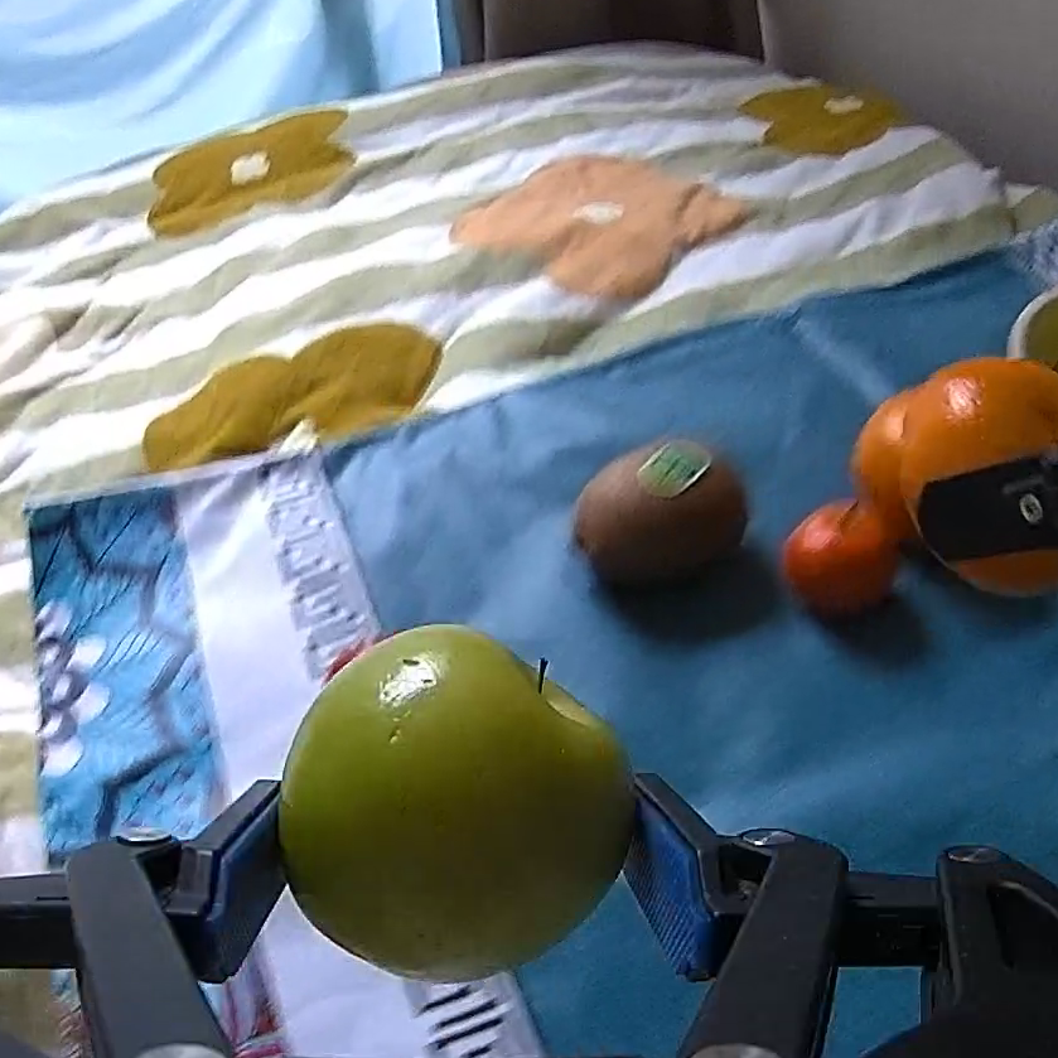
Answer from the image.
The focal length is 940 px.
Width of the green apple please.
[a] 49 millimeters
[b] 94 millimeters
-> [a] 49 millimeters
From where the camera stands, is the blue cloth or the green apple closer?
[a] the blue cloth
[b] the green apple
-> [b] the green apple
